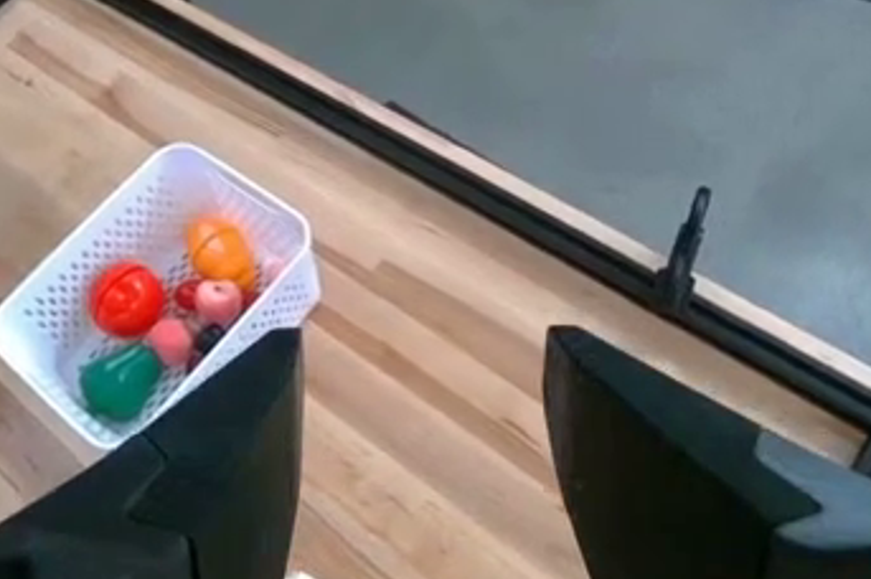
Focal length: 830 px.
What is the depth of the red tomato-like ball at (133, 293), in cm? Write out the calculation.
Actual span ≈ 5.3 cm
Edges: (99, 328), (153, 274)
Apparent span = sqrt((153 - 99)^2 + (328 - 274)^2) = 76 px
Depth = focal length * actual span / apparent span = 830 * 5.3 / 76 = 57.9 cm
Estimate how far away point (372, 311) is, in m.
0.603
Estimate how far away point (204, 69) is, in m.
0.757
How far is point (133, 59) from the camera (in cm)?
77.9
